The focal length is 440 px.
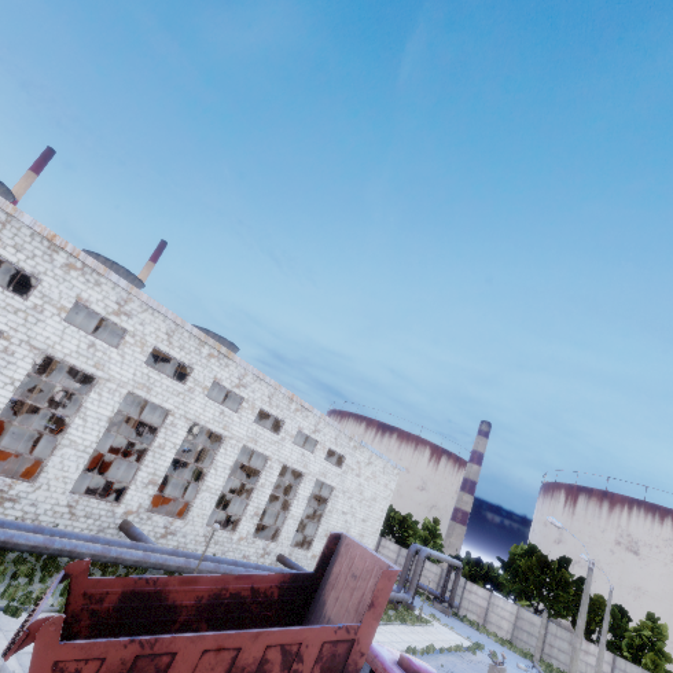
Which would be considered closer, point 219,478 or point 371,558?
point 371,558

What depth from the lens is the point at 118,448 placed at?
36566mm

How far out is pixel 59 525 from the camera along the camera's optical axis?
19818 mm

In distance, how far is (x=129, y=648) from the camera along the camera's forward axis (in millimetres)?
7625

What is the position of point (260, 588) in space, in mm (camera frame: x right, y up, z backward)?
(-1971, -6330, -11384)

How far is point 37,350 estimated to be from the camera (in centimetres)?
1795

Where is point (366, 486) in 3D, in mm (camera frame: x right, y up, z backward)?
(2496, -13541, -40929)

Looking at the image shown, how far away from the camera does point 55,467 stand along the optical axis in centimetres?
1928

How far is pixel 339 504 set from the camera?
37933 millimetres

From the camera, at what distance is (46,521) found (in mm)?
19305

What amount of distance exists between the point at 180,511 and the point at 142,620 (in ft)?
64.4

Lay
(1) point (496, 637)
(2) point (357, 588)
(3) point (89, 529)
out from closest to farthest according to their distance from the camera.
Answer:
(2) point (357, 588) < (3) point (89, 529) < (1) point (496, 637)

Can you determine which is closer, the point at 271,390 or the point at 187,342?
the point at 187,342

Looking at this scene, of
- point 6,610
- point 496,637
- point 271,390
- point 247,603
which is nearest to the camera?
point 247,603

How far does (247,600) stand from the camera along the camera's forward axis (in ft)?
36.9

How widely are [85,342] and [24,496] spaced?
6890mm

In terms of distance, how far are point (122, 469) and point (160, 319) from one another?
56.1ft

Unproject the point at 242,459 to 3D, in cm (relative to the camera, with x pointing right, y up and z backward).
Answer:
(-1153, -1472, -5330)

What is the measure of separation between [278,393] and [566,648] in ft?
138

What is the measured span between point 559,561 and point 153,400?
50743 millimetres

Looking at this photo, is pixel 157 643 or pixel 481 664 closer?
pixel 157 643

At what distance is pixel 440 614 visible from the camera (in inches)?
1876

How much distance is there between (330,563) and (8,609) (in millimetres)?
9381
